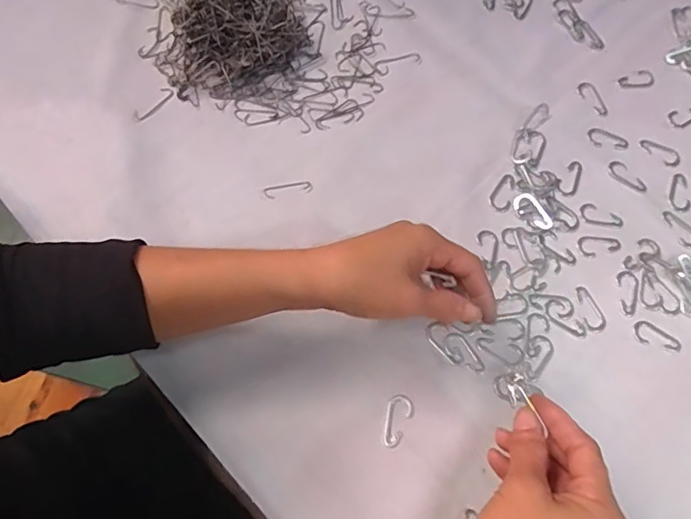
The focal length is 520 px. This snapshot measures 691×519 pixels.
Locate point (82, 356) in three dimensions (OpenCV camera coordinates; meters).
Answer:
(-0.172, 0.063, 0.334)

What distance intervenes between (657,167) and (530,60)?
0.489ft

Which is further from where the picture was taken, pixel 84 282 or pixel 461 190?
pixel 461 190

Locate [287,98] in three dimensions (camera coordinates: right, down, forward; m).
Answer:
(-0.052, -0.145, 0.459)

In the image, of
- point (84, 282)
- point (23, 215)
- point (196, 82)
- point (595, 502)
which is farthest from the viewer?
point (196, 82)

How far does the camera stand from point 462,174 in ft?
1.481

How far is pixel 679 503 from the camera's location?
0.380 meters

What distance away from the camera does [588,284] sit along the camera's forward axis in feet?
1.395

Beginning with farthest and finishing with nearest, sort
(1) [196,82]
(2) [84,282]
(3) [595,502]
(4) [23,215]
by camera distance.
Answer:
(1) [196,82] → (4) [23,215] → (2) [84,282] → (3) [595,502]

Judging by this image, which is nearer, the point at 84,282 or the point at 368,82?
the point at 84,282

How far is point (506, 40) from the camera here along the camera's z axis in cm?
49.6

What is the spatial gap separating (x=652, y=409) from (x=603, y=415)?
0.038 meters

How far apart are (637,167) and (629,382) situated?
0.189 meters

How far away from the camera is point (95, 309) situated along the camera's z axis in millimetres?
300

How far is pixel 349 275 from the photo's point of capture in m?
0.307

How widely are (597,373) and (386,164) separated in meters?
0.236

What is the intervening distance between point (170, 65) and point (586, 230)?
1.283ft

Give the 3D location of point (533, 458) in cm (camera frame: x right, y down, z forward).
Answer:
(10.3, 10.9, 29.1)

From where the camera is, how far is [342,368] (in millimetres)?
392

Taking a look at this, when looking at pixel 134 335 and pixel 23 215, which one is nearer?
pixel 134 335

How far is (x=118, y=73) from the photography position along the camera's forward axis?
453mm

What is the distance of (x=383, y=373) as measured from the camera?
1.293 feet

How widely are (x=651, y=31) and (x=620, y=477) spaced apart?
411 mm
